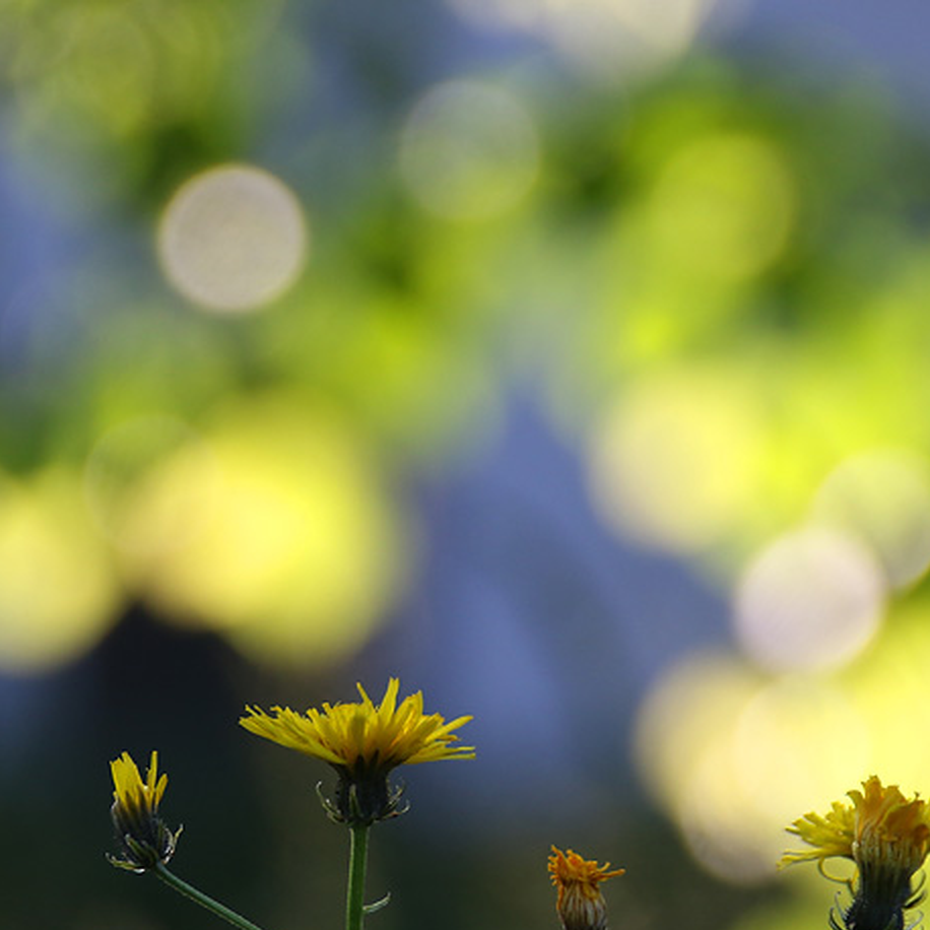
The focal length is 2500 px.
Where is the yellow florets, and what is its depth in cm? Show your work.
Pixel: (362, 732)
Endpoints: (238, 723), (476, 750)
Apparent size = sqrt((476 - 238)**2 + (750 - 723)**2) = 240 px
Real size ~ 2.7 cm
Depth = focal length * real size / apparent size = 2500 * 2.7 / 240 = 28.1 cm
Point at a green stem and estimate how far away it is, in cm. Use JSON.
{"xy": [248, 926], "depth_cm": 25.1}
